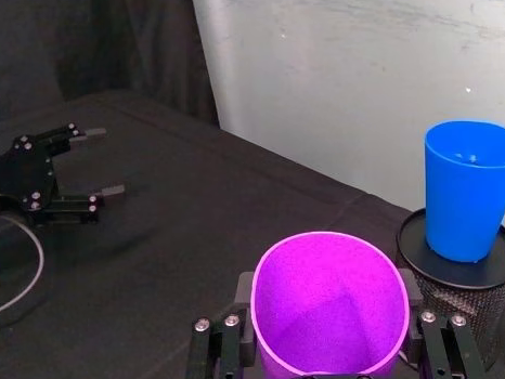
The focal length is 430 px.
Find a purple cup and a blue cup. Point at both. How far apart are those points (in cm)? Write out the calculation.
Purple cup: pixel (328, 302), depth ≈ 16.8 cm
Blue cup: pixel (480, 151), depth ≈ 29.6 cm
Gap in the image plane ≈ 13.0 cm
Depth gap = 29.6 - 16.8 = 12.8 cm
Straight-line distance = sqrt(gap in the image plane^2 + depth gap^2) = sqrt(13.0^2 + 12.8^2) = 18.2 cm
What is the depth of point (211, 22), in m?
1.056
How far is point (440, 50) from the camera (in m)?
0.696
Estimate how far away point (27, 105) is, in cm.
77.5
